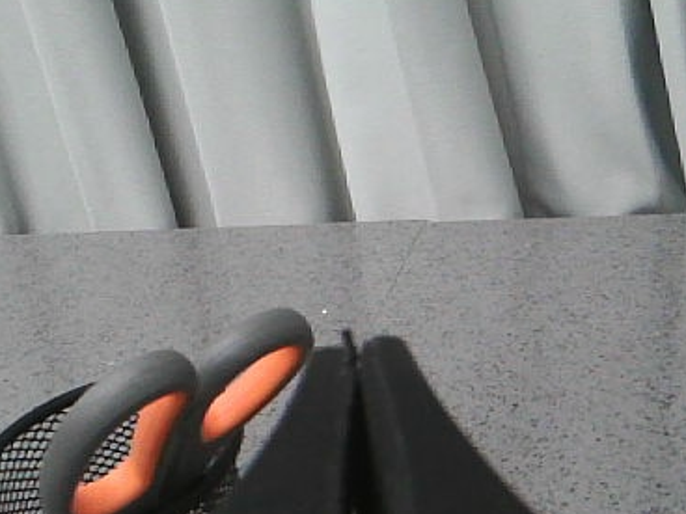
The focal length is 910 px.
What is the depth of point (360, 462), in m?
0.089
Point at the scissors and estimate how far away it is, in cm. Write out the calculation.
Position in the image: (192, 410)
Edges: (41, 501), (310, 329)
Span in the image = √((310 - 41)² + (501 - 329)²) = 319 px
Real span ≈ 8.2 cm
Distance from the camera = focal length × real span / span in the image = 910 × 8.2 / 319 = 23.4 cm
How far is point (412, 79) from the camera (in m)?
0.649
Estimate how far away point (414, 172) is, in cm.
68.1
